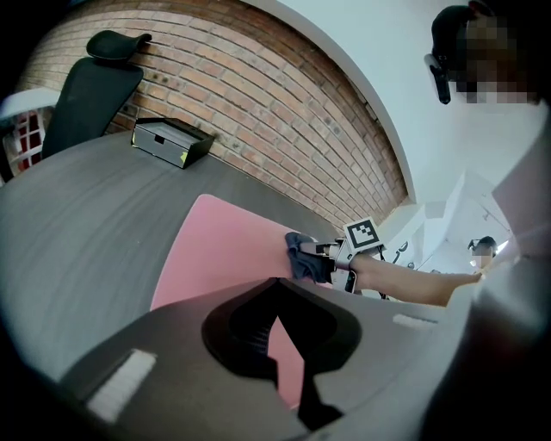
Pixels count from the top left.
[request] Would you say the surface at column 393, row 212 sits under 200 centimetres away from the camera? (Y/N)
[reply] Y
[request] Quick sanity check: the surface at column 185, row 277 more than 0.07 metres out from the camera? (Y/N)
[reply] Y
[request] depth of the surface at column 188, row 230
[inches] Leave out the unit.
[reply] 7.8
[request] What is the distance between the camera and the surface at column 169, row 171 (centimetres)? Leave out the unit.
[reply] 26.9
